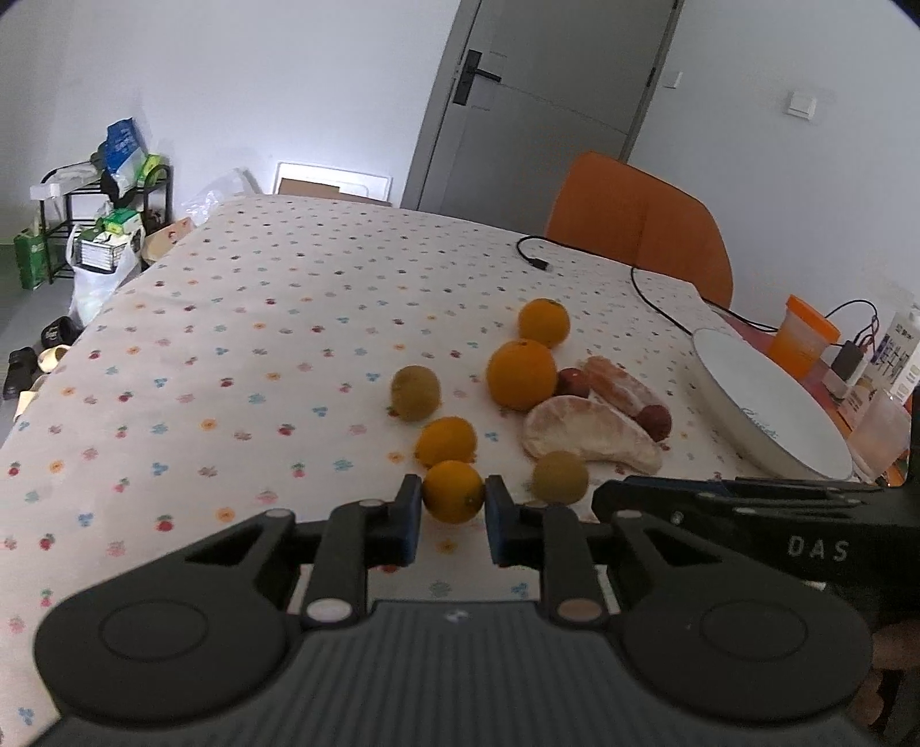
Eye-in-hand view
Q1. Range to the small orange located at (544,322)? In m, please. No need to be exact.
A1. 0.30 meters

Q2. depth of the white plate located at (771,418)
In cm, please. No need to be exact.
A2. 34 centimeters

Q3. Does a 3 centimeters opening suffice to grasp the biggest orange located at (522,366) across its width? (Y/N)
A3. N

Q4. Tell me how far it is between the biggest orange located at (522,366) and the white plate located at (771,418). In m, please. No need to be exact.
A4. 0.30 meters

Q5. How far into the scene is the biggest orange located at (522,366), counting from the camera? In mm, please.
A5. 235 millimeters

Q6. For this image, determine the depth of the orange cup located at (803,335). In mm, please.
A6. 455 millimeters

